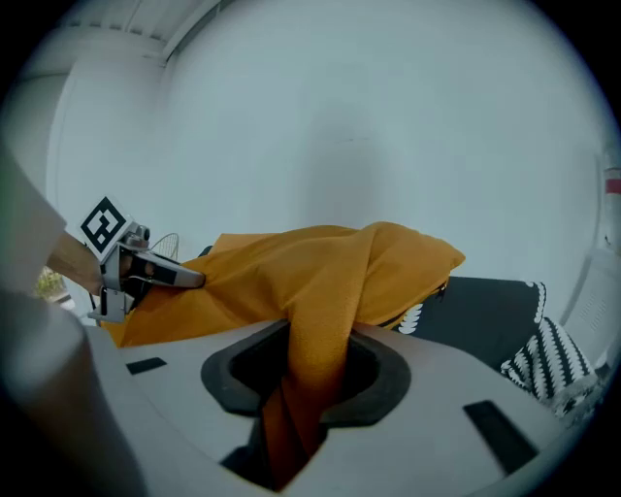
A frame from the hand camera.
Operator: How much more distant than point (406,153) is point (189,234)? I need it in m.
Robot: 0.495
Operator: distance from camera to point (267,232)? I need it in m.
Robot: 0.552
Operator: Work out whether point (367,182) or point (314,217) is the more distant one.
Robot: point (314,217)
Operator: Find the depth of point (211,225). I need it in m.
Robot: 0.690
Operator: What's the camera's distance to point (376,122)? I need it in m.
Robot: 0.311
